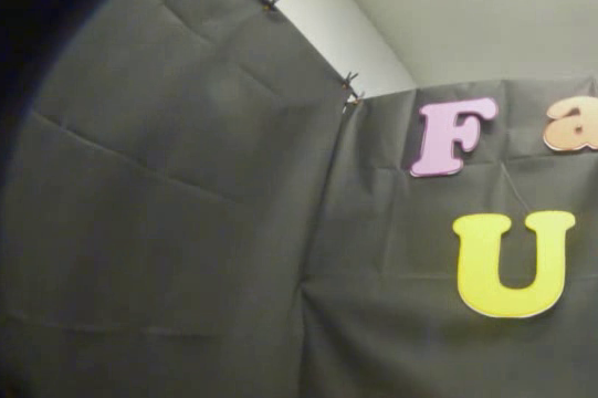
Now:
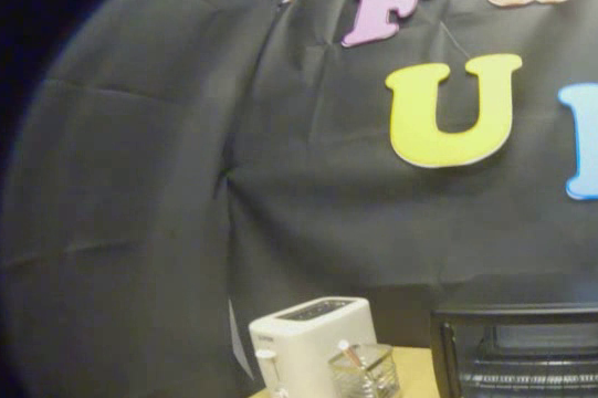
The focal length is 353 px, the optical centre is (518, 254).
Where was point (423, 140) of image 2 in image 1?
[487, 292]
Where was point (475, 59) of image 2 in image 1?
[534, 213]
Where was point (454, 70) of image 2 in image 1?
[515, 223]
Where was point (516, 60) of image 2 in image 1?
[570, 218]
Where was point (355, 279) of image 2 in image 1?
out of view
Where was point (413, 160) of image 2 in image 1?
[478, 309]
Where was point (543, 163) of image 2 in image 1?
[588, 317]
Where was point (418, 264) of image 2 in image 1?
[477, 393]
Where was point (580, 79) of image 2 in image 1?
out of view
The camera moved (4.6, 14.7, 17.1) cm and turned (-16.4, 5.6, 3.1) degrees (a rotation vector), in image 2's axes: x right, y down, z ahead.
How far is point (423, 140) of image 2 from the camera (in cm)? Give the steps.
Match in image 1: (487, 292)
Lens distortion: too large to triangulate
Estimated depth ≈ 78.4 cm
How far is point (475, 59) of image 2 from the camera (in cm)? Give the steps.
Match in image 1: (534, 213)
Lens distortion: too large to triangulate
Estimated depth ≈ 78.6 cm
